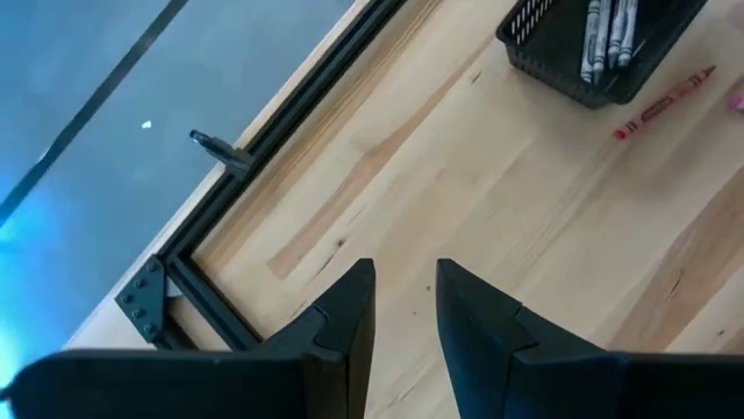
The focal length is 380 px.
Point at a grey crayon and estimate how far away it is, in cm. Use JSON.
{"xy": [595, 29], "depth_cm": 32.2}
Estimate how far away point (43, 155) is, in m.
1.584
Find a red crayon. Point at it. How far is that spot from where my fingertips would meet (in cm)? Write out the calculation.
Where the fingertips would meet: at (409, 278), depth ≈ 11.0 cm
Red crayon: at (680, 91), depth ≈ 30.8 cm
Ahead = object depth - fingertip depth = 30.8 - 11.0 = 19.8 cm
Right of the fingertips ≈ 24.4 cm
Down from the fingertips ≈ -12.0 cm
Straight-line distance = √(ahead² + right² + down²) = √(19.8² + 24.4² + (-12.0)²) = 33.6 cm
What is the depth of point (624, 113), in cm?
31.6
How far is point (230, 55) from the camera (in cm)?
145.0
